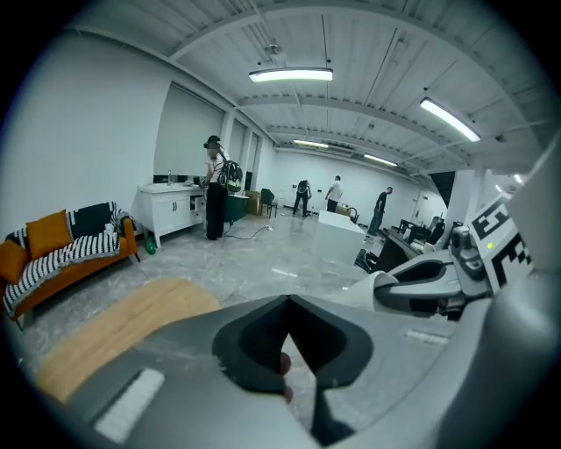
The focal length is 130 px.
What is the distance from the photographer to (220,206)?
5.992 feet

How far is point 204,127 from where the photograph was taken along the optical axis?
201.9 centimetres

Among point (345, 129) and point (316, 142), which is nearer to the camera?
point (345, 129)

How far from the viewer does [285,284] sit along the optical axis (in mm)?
1342

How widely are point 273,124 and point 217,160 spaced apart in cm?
287.8

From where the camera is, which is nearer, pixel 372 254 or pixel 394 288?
pixel 394 288

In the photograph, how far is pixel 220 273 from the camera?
1.294 m

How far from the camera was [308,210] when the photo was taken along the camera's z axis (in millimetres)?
4963

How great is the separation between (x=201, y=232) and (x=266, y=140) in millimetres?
3703

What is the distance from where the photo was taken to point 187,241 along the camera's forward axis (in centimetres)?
169.9

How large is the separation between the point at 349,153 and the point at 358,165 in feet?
1.937

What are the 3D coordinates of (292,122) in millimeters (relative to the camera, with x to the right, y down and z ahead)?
(231, -2912, 3060)

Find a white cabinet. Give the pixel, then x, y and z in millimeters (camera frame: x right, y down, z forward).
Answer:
[170,210], at (-1544, -233, 1468)

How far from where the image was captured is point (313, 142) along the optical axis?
3.667m

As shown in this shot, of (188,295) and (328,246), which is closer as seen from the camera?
(188,295)

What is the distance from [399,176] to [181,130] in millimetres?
6384

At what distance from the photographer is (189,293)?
1.734 ft

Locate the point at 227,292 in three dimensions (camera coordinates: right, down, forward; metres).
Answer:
(-0.518, 0.594, 1.090)
